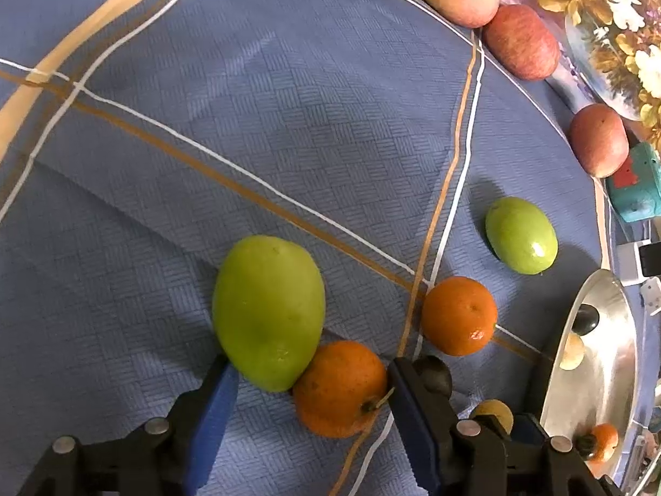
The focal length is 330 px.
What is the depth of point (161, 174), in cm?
12.1
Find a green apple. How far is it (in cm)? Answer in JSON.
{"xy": [520, 232], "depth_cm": 14.9}
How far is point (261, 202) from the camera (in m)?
0.13
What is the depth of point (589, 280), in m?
0.17
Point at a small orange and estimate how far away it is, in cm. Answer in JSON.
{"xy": [343, 383], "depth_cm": 10.6}
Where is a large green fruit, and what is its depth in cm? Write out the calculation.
Pixel: (268, 295)
Edges: (250, 381), (285, 240)
Size in pixels = √((285 − 250)² + (381 − 240)²) = 145 px
Actual size ≈ 4.7 cm
Depth = focal length × actual size ÷ size in pixels = 330 × 4.7 ÷ 145 = 10.7 cm
